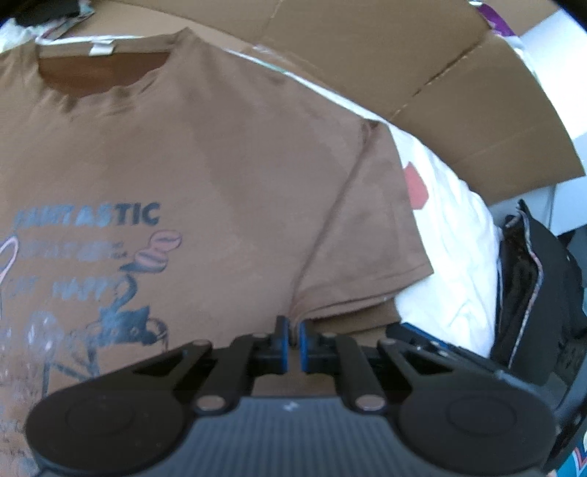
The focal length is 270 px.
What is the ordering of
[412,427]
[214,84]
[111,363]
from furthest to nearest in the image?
[214,84]
[111,363]
[412,427]

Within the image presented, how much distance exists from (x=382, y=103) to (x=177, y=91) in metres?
0.245

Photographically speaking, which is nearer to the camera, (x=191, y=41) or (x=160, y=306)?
(x=160, y=306)

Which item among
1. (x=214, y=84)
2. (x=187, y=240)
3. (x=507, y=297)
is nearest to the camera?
(x=187, y=240)

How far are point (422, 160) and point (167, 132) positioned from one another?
0.924 ft

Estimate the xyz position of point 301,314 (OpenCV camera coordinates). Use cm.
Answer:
(0.7, 3.5, 16.7)

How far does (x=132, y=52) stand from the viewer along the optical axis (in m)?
0.166

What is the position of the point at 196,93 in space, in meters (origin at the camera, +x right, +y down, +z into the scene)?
(-0.076, -0.135, 0.186)

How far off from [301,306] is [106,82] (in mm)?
240

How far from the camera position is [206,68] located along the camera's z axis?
0.629ft

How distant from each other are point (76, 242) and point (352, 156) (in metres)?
0.232

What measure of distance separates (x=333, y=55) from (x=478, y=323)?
14.33 inches

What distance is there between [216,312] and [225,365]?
3.29 inches

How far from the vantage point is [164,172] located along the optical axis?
16.4 centimetres

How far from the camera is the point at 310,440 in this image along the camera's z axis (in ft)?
0.153

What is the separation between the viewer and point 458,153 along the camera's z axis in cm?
29.9

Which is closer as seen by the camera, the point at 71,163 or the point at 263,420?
the point at 263,420

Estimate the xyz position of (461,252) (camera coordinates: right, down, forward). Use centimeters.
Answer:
(20.5, -0.7, 28.0)

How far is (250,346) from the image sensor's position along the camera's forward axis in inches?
3.63

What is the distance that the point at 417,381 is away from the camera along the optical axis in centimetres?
6.4

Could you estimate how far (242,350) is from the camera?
8.8cm

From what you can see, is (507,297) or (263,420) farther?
(507,297)

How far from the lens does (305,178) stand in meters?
0.209
